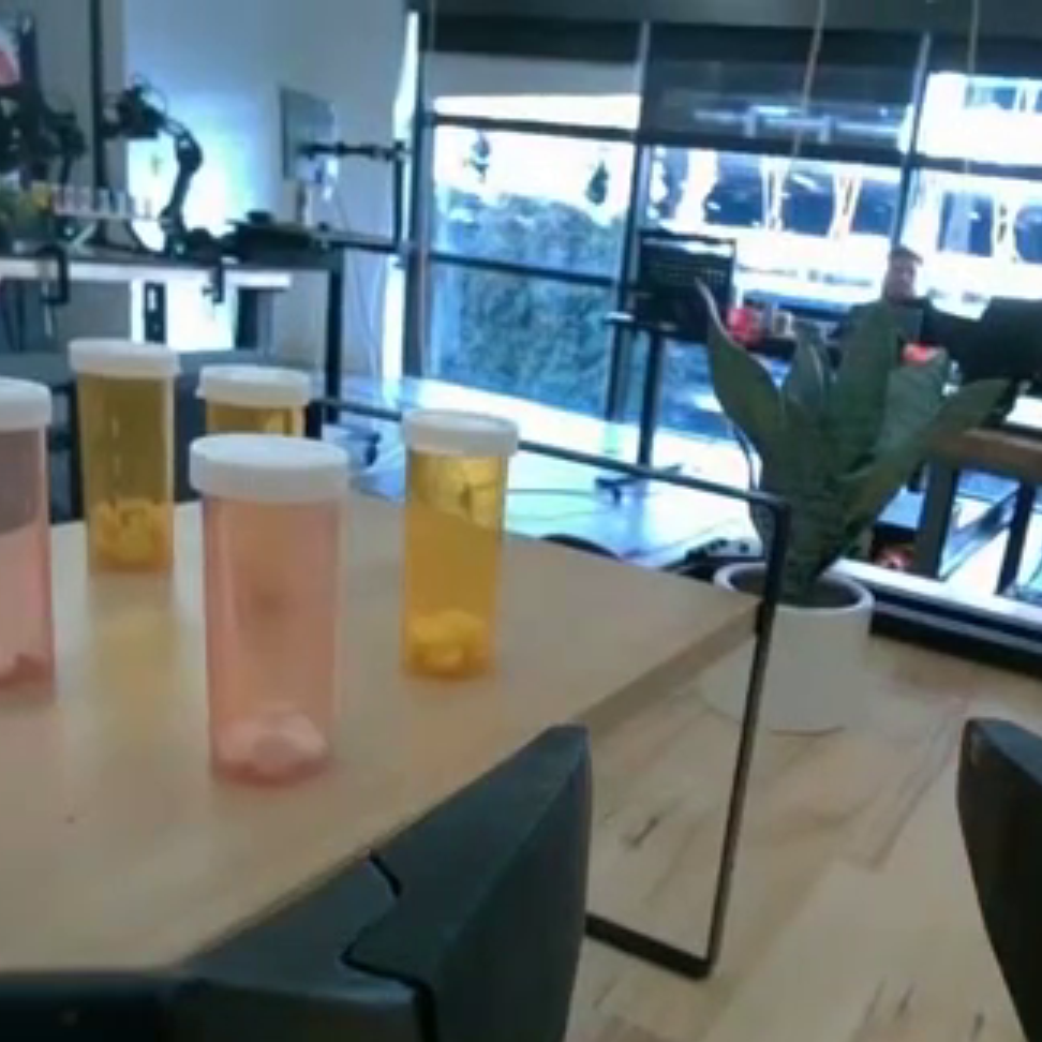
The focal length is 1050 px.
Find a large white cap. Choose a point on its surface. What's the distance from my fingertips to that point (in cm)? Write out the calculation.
Where the fingertips would meet: pixel (776, 771), depth ~ 11.0 cm
Large white cap: pixel (258, 467), depth ~ 17.9 cm
Ahead = object depth - fingertip depth = 17.9 - 11.0 = 6.9 cm
Right of the fingertips ~ -8.3 cm
Down from the fingertips ~ -4.0 cm
Straight-line distance = sqrt(ahead**2 + right**2 + down**2) = sqrt(6.9**2 + (-8.3)**2 + (-4.0)**2) = 11.5 cm
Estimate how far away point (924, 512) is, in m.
2.12
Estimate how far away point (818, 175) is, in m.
4.18
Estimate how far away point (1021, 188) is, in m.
3.92
